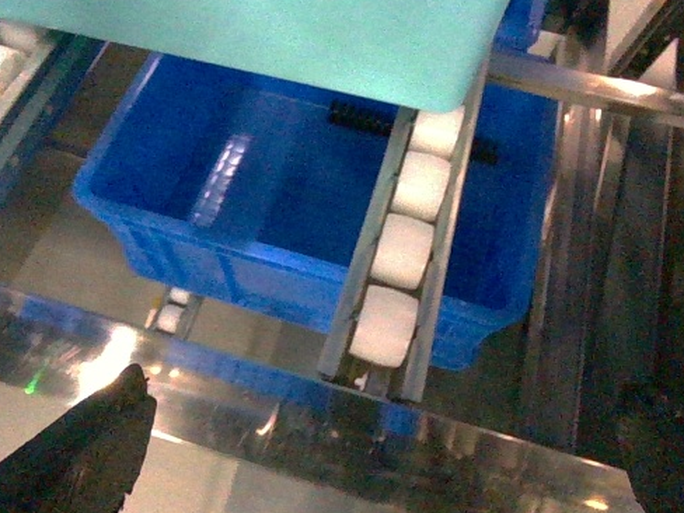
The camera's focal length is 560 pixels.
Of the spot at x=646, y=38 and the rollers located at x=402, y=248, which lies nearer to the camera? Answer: I'd say the rollers located at x=402, y=248.
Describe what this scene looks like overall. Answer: The camera looks down on a metal rack fitted with narrow tracks of white rollers. A blue plastic container sits below one of the tracks, and a flat pale green surface covers part of the top of the view. Dark gripper parts show at the lower corners.
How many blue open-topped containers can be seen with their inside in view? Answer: Just one
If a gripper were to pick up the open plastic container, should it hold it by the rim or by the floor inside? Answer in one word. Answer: Rim
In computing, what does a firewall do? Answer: Filters network traffic
